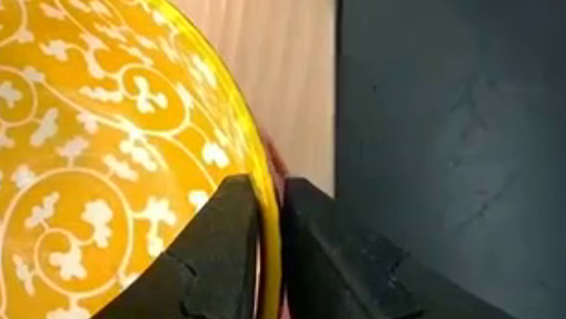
camera range to point (491, 122)	254 mm
point (271, 153) distance from viewpoint	216 mm
range point (364, 13) to point (373, 102)	40 mm
line length point (273, 82) to point (242, 124)	123 mm
point (242, 124) observed depth	98 mm
point (56, 129) camera range	148 mm
estimated 3D distance, point (271, 153) to point (491, 122)	97 mm
